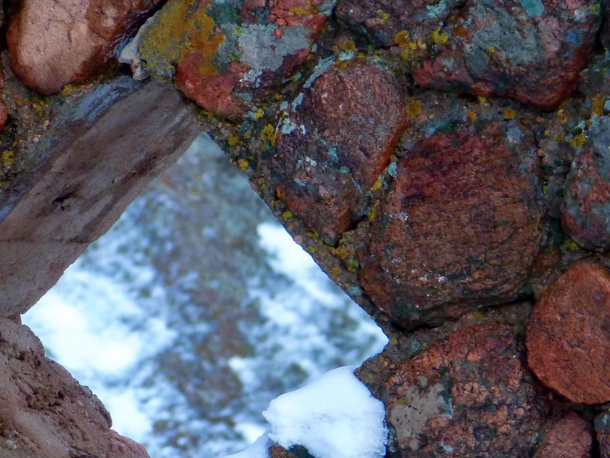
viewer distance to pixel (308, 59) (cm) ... 112
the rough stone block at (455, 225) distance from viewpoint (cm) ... 108
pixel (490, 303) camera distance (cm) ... 109
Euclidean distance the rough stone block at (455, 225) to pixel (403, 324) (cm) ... 12
